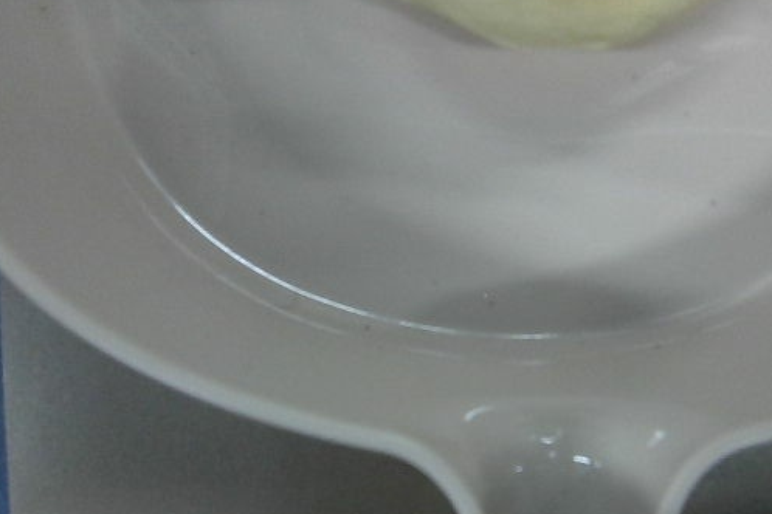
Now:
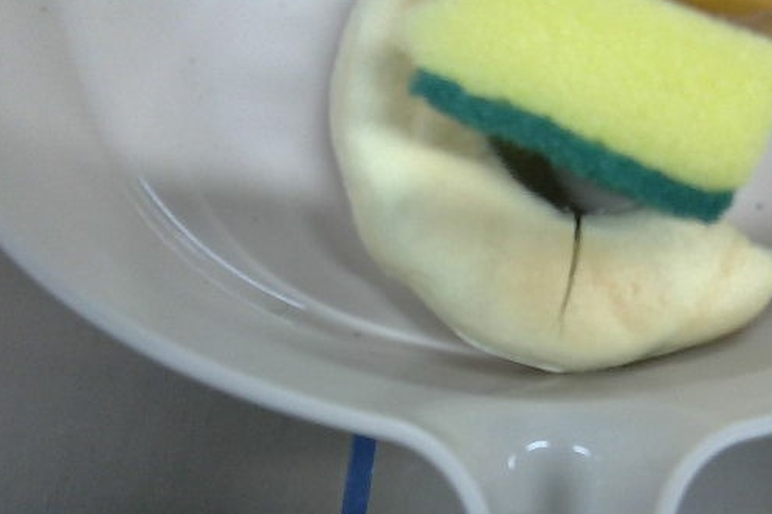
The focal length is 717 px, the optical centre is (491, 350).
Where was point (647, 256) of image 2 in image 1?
out of view
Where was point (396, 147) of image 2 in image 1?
out of view
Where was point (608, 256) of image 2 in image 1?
out of view
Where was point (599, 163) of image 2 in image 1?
out of view
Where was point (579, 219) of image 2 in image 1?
out of view
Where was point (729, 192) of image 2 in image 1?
out of view
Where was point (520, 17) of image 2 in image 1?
out of view
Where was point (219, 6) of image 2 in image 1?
out of view
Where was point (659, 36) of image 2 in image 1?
out of view
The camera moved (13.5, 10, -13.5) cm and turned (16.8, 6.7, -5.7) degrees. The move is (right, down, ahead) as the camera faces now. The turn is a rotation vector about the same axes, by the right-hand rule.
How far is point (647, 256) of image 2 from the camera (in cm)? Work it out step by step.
Match in image 1: out of view, so can't triangulate
Depth ~ 14.9 cm
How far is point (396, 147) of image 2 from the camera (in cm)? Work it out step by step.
Match in image 1: out of view, so can't triangulate
Depth ~ 14.9 cm
